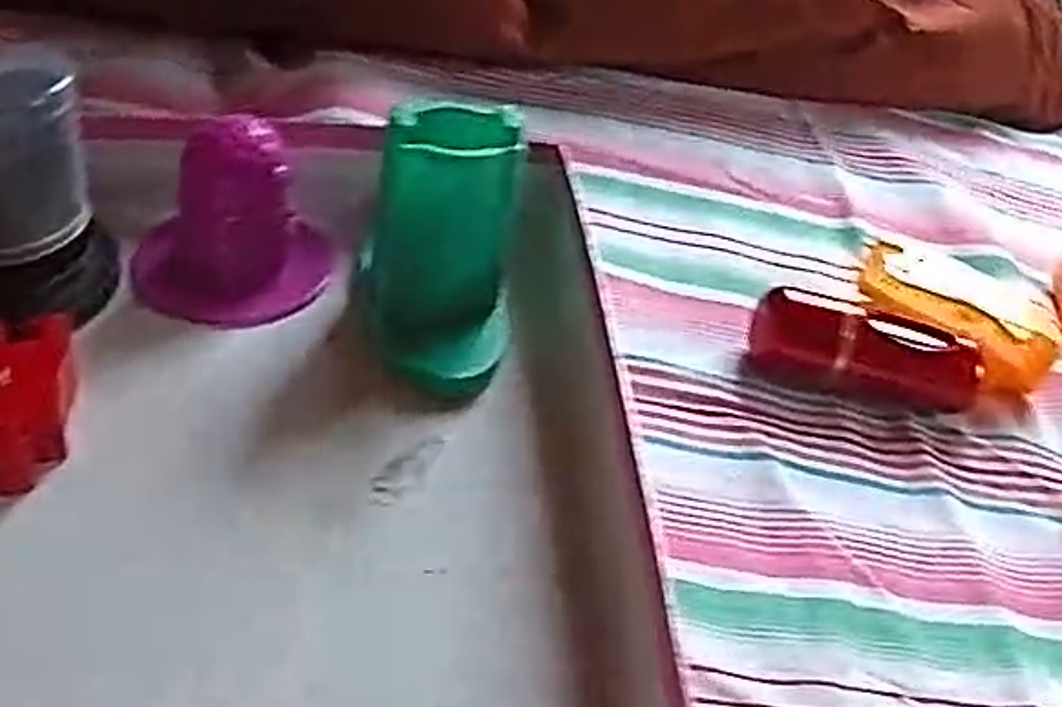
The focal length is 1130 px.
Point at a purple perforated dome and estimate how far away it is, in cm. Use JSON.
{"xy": [238, 227], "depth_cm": 28.2}
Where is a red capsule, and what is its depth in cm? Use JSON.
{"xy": [860, 346], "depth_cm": 30.9}
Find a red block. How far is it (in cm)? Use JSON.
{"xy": [4, 400], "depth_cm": 23.5}
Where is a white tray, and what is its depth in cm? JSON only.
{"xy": [649, 629], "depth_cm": 21.3}
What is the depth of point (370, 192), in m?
0.321
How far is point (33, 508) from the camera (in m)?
0.235
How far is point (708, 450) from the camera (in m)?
0.292
